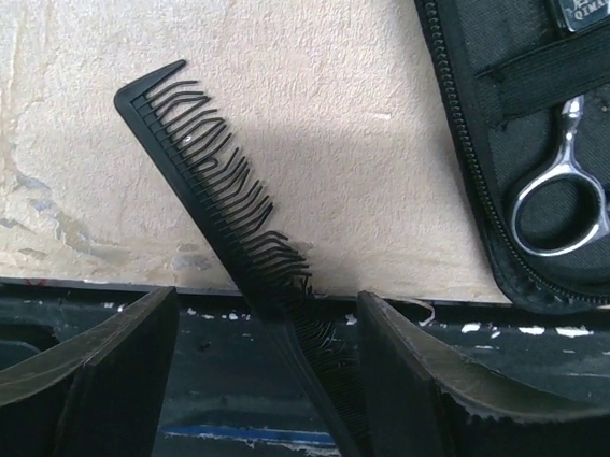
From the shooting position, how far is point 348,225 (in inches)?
5.72

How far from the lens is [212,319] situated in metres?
0.162

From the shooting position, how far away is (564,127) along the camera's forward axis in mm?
116

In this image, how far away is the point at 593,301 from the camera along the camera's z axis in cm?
13.6

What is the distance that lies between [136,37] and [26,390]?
91 millimetres

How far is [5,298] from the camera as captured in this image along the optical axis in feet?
0.536

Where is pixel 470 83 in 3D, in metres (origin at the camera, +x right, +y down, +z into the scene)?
(0.039, -0.034, 0.110)

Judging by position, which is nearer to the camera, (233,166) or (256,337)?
(233,166)

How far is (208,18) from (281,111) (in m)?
0.030

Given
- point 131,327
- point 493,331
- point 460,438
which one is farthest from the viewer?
point 493,331

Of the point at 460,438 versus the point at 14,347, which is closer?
the point at 460,438

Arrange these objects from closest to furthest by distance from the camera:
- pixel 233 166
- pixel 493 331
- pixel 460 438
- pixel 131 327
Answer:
1. pixel 460 438
2. pixel 131 327
3. pixel 233 166
4. pixel 493 331

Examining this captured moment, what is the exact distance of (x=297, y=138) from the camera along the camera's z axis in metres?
0.132

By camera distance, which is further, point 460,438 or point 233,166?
point 233,166

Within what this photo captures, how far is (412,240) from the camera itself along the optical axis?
0.147 m

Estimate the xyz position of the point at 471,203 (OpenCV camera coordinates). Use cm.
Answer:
(4.7, -0.7, 13.2)

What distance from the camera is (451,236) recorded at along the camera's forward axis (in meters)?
0.146

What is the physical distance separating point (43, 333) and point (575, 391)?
198 millimetres

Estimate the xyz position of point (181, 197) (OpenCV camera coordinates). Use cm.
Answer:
(-3.8, -1.0, 14.0)

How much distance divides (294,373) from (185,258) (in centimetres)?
6.0

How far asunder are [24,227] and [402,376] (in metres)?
0.131

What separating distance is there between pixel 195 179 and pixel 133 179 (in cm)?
2.0

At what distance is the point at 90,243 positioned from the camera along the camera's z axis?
15.3cm
